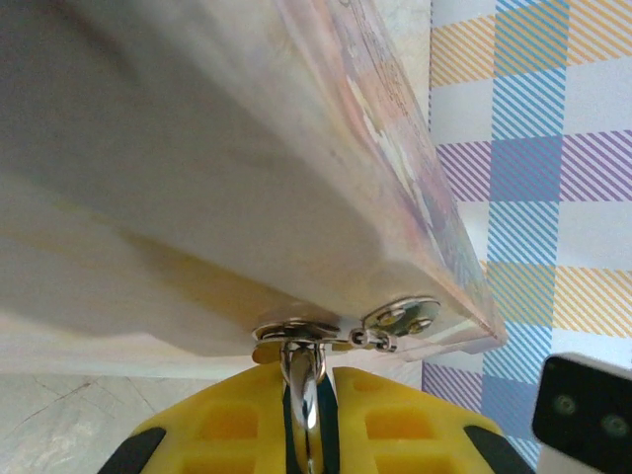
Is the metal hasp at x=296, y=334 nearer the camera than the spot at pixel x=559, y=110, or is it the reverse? The metal hasp at x=296, y=334, I think.
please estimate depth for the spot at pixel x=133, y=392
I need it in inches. 7.1 inches from the camera.
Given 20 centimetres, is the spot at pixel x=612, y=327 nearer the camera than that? no
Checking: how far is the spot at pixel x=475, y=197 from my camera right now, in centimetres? Somewhere near 57.8 centimetres.
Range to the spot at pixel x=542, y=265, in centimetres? Estimated at 53.8 centimetres.
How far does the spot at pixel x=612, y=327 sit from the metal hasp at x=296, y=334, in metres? About 0.587 metres, straight-line.
